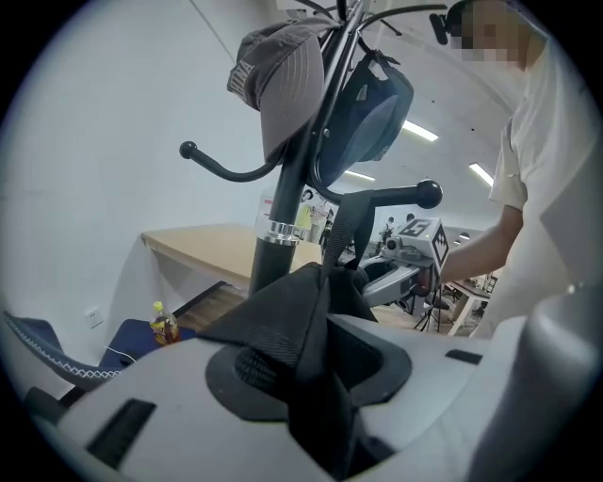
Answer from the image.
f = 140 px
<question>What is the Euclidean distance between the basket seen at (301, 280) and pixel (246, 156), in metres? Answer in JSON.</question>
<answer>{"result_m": null}</answer>
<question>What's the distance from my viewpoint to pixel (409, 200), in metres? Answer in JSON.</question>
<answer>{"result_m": 0.116}</answer>
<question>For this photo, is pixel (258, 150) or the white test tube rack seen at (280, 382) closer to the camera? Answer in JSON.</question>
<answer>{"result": null}</answer>
